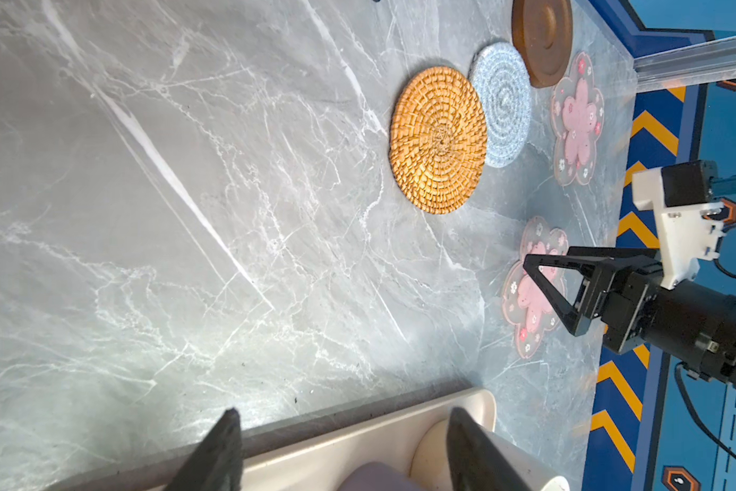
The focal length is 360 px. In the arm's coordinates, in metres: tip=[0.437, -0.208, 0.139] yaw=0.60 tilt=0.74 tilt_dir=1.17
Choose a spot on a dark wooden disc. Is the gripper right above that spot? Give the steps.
Dark wooden disc: pixel (540, 18)
Spot straight below the gripper: (201, 310)
Offset right in the image ≈ 0.334 m
Offset up in the image ≈ 0.221 m
Image right, in the arm's axes = (cos(yaw), sin(yaw)) = (cos(0.60), sin(0.60)) = (0.825, 0.565)
Image up, in the arm's axes = (-sin(yaw), cos(yaw)) = (-0.565, 0.825)
Move = offset right · image right + offset up · image up = 0.334 · (0.825, 0.565) + 0.221 · (-0.565, 0.825) = (0.151, 0.371) m
Target = tip + move = (0.437, -0.208) + (0.151, 0.371) = (0.588, 0.163) m
Distance to move = √(0.151² + 0.371²) = 0.401 m
Lined up (within 0.02 m)? 0.401 ≥ 0.02, so no
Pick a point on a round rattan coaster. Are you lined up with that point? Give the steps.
Round rattan coaster: pixel (438, 129)
Spot straight below the gripper: (201, 310)
Offset right in the image ≈ 0.178 m
Offset up in the image ≈ 0.103 m
Image right, in the arm's axes = (cos(yaw), sin(yaw)) = (cos(0.60), sin(0.60)) = (0.825, 0.565)
Image up, in the arm's axes = (-sin(yaw), cos(yaw)) = (-0.565, 0.825)
Move = offset right · image right + offset up · image up = 0.178 · (0.825, 0.565) + 0.103 · (-0.565, 0.825) = (0.089, 0.186) m
Target = tip + move = (0.437, -0.208) + (0.089, 0.186) = (0.526, -0.022) m
Distance to move = √(0.089² + 0.186²) = 0.206 m
Lined up (within 0.02 m)? 0.206 ≥ 0.02, so no
